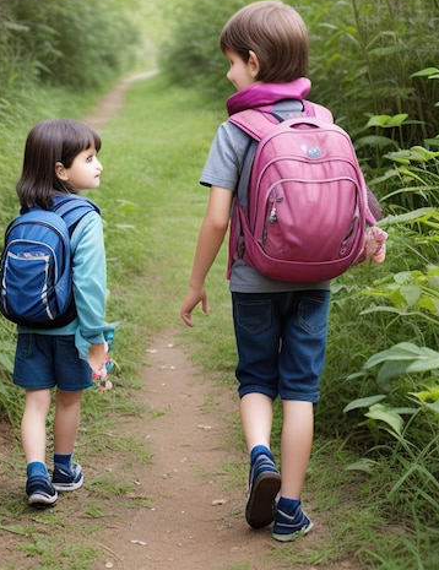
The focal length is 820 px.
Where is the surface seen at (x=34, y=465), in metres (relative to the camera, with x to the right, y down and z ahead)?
(-0.67, 0.65, 2.99)

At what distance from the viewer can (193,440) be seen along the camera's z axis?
385cm

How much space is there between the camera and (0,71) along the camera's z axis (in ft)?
39.4

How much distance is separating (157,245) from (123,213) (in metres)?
0.43

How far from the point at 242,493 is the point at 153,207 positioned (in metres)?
5.57

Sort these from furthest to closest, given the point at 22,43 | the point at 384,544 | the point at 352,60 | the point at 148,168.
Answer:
the point at 22,43 > the point at 148,168 > the point at 352,60 > the point at 384,544

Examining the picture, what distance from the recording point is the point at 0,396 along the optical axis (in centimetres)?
361

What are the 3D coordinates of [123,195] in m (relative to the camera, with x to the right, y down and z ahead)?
(-0.98, -0.91, 8.38)

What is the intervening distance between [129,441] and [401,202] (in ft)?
6.48

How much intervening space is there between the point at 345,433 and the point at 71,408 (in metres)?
1.16

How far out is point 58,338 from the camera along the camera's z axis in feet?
9.93

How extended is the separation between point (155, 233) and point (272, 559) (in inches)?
198

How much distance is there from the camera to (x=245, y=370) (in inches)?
116

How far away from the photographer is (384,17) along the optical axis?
487 centimetres

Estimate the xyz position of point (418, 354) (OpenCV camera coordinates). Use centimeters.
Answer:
(54, 19, 222)

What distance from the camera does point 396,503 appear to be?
2781 millimetres

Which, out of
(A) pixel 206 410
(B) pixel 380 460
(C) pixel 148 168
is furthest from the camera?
(C) pixel 148 168

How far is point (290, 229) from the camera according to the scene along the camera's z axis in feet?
8.35

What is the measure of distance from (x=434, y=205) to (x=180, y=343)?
1876 mm

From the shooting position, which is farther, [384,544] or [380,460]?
[380,460]

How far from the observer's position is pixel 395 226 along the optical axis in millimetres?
3627

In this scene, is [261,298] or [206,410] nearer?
[261,298]

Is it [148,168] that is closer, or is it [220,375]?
[220,375]
